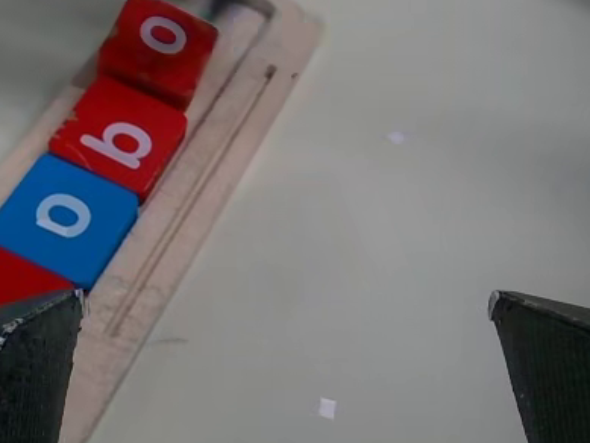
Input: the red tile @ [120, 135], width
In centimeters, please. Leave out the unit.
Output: 3.1
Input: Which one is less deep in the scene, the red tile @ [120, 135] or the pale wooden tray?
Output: red tile
